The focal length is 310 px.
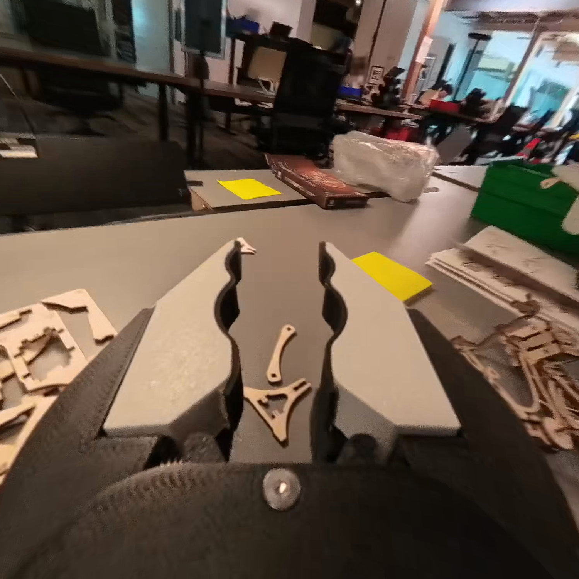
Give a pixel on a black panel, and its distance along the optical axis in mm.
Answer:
[66, 171], 378 mm

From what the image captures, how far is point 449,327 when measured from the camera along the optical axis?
0.291 metres

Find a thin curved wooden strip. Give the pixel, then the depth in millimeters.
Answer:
[280,353], 224 millimeters

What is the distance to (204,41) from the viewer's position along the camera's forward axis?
167.3 centimetres

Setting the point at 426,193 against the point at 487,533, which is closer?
the point at 487,533

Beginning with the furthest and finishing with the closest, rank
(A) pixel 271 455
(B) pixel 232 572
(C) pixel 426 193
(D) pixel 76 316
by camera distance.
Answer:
(C) pixel 426 193 > (D) pixel 76 316 > (A) pixel 271 455 > (B) pixel 232 572

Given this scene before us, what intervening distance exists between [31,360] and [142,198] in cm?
30.2

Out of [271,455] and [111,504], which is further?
[271,455]

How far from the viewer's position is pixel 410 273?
0.348 meters

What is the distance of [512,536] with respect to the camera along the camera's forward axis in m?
0.051

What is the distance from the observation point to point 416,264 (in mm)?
386

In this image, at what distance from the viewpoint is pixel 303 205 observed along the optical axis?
48.2cm

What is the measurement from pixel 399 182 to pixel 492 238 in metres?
0.192

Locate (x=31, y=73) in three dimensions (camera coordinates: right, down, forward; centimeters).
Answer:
(-184.1, -155.0, 210.8)

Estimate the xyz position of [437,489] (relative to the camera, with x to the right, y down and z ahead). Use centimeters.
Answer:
(2.4, 3.2, 5.2)

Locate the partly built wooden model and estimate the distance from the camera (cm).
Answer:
(556, 387), 22.3 cm

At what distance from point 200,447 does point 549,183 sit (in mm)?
475

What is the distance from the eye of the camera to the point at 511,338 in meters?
0.240

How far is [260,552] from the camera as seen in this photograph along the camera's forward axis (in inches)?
1.78

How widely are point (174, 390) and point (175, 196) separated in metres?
0.441

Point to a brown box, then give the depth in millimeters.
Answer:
(314, 187), 503 millimeters
